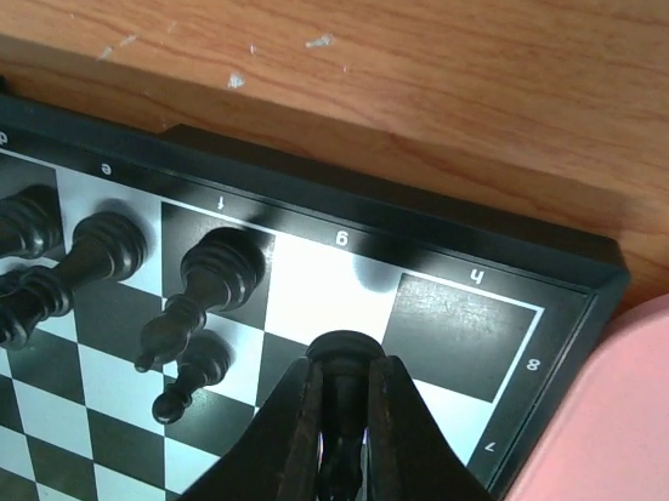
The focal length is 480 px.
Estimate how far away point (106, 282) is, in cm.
13.9
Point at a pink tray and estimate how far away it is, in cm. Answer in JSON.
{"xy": [638, 436], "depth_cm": 13.0}
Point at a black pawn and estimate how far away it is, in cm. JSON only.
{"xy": [203, 365], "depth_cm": 13.3}
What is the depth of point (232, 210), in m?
0.116
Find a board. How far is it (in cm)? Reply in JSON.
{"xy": [492, 306], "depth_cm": 10.9}
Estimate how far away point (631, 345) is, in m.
0.111
